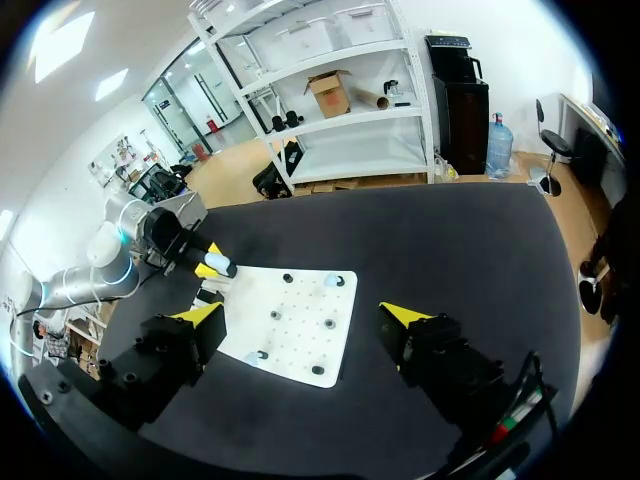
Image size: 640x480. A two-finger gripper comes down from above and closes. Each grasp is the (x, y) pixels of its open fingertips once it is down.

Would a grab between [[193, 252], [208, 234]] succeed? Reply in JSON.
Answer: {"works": true}

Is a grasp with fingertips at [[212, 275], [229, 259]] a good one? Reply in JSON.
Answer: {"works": false, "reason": "finger_hits_object"}

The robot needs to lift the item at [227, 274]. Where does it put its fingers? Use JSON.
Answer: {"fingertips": [[202, 257], [218, 243]]}

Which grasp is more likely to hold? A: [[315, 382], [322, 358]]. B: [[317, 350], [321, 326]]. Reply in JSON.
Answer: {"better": "A", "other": "misses"}

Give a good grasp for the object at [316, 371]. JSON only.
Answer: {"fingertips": [[315, 382], [321, 358]]}

